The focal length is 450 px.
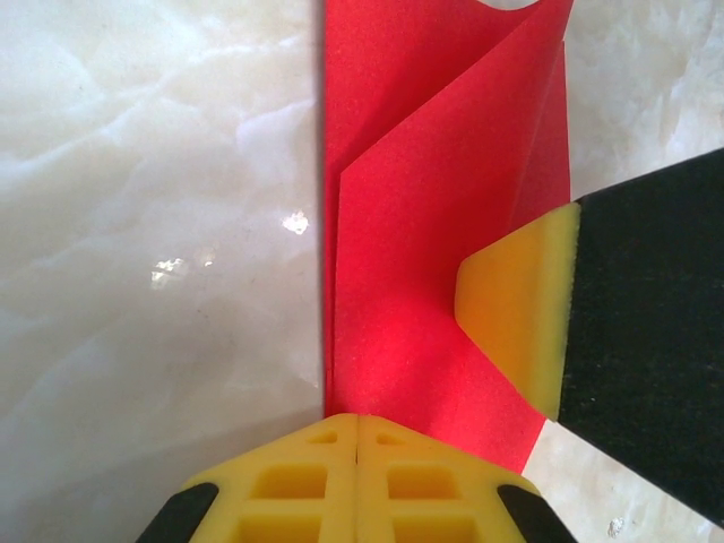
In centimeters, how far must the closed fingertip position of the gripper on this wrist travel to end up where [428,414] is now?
2.2

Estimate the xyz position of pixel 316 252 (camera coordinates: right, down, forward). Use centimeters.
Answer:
(-0.8, -0.5, 9.4)

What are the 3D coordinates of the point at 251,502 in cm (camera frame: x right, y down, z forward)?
(-1.4, 3.1, 6.0)

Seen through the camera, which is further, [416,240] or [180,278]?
[416,240]

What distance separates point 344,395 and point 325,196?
43 mm

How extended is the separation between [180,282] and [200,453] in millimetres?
31

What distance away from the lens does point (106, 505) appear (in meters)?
0.07

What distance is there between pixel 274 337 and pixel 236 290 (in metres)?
0.01

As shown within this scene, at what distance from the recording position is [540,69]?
0.13 metres

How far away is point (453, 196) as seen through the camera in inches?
4.42

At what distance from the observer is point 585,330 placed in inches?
2.32

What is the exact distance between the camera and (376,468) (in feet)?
0.23

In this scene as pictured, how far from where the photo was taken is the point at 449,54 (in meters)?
0.11

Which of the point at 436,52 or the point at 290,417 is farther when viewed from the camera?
the point at 436,52

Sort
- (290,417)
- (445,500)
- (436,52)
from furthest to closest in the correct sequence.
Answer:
(436,52)
(290,417)
(445,500)

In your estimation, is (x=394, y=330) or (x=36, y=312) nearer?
(x=36, y=312)

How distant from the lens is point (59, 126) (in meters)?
0.07

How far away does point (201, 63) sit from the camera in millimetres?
81

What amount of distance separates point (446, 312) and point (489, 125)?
0.05 m

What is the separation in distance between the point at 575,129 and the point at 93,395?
0.15 metres

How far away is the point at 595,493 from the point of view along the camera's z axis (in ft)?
0.49

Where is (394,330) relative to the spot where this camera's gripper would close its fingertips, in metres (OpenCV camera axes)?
(0.008, -0.022, 0.008)

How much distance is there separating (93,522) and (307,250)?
0.06m

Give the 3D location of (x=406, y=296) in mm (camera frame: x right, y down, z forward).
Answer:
(12, 5, 104)

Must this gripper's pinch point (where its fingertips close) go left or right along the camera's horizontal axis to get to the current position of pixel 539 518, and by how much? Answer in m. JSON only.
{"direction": "right", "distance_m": 0.023}

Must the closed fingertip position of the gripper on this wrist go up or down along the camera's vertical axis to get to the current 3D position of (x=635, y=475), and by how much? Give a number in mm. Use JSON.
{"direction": "down", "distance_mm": 41}

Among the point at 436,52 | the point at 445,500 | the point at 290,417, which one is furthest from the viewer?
the point at 436,52
